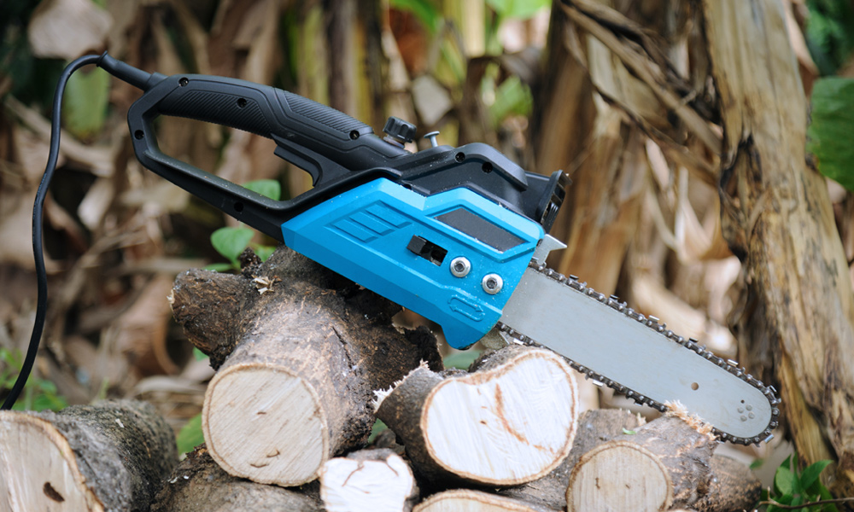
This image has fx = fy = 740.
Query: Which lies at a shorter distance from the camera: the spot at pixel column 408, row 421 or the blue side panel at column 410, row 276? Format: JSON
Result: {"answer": "spot at pixel column 408, row 421"}
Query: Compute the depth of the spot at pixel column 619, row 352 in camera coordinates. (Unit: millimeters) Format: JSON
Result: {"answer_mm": 711}
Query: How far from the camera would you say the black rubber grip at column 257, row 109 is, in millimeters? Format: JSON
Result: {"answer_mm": 744}
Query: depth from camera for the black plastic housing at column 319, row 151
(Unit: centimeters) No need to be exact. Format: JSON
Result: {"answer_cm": 74}
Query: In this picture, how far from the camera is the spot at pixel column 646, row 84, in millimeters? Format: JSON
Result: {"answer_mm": 969}
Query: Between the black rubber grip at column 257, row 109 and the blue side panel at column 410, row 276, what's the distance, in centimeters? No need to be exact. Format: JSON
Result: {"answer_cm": 23}
